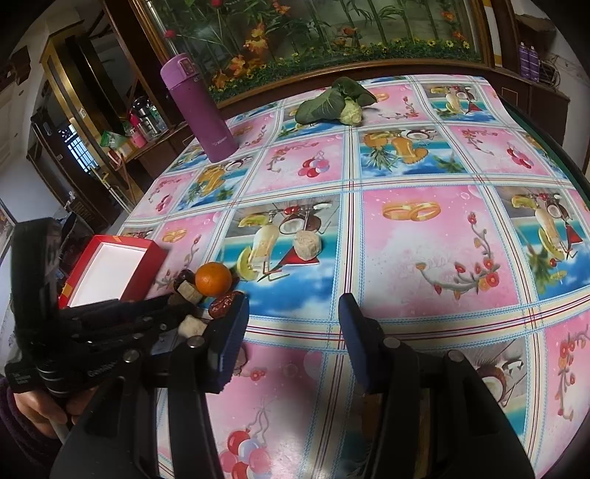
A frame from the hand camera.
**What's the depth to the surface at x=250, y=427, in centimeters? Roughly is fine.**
11 cm

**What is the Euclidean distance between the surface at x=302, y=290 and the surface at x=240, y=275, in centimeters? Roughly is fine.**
6 cm

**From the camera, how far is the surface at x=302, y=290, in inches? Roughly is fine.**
7 in

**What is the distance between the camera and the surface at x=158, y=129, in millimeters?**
1359 mm

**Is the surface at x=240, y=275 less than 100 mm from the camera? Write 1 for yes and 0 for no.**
0

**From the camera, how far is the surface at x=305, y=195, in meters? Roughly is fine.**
0.24 m

